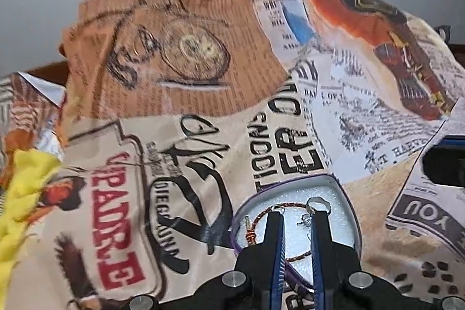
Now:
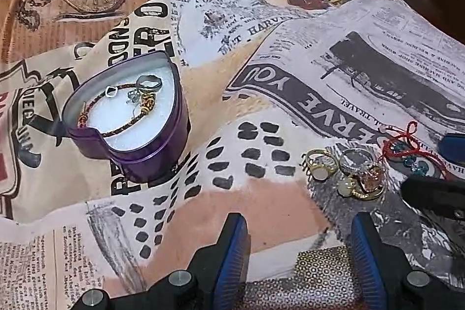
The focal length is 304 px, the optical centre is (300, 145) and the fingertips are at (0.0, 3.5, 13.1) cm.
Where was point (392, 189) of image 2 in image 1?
out of view
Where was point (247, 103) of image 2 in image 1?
[421, 242]
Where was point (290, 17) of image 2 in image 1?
[425, 138]
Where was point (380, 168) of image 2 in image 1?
out of view
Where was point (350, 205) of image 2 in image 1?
out of view
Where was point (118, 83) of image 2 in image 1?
[282, 200]
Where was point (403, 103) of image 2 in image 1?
out of view
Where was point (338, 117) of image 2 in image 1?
out of view
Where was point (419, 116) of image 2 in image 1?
out of view
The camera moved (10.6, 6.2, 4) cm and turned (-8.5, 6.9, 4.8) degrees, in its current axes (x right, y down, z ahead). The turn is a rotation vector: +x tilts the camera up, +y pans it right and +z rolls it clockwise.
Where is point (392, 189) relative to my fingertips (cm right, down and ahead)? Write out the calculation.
Match in image 1: out of view, so can't triangulate
Estimated depth ≈ 15.9 cm
Right of the camera ≈ 5.0 cm
Down from the camera ≈ 2.4 cm
Offset = (right, down, depth) − fingertips = (5.0, 2.4, 15.9) − (0.0, 3.5, 13.1) = (5.0, -1.1, 2.8) cm
Would the fingertips close on that exact spot? no
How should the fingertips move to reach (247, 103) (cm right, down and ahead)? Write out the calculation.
Match in image 1: (421, 242)
Lens distortion: too large to triangulate
Estimated depth ≈ 19.2 cm
Right of the camera = (x − centre x) × depth / focal length = (247 − 300) × 19.2 / 304 = -3.3 cm
Down from the camera = (y − centre y) × depth / focal length = (103 − 145) × 19.2 / 304 = -2.7 cm
Offset = (right, down, depth) − fingertips = (-3.3, -2.7, 19.2) − (0.0, 3.5, 13.1) = (-3.3, -6.2, 6.1) cm
Would the fingertips close on that exact spot? no
